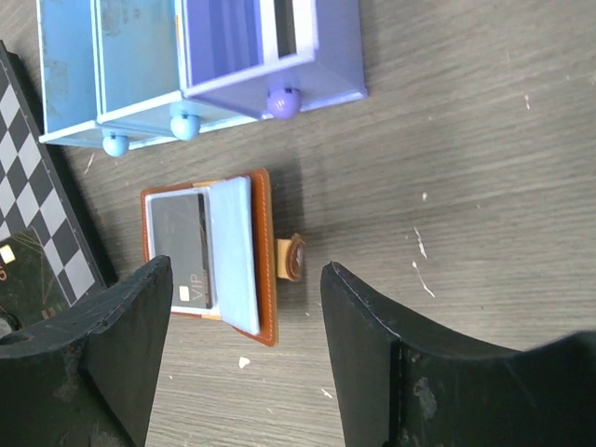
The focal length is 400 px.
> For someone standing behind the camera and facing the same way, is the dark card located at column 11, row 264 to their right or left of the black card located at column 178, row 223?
left
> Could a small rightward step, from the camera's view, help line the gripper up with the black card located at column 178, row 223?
no
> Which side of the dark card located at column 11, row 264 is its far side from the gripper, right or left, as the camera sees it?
left
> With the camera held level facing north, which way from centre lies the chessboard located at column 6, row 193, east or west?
west
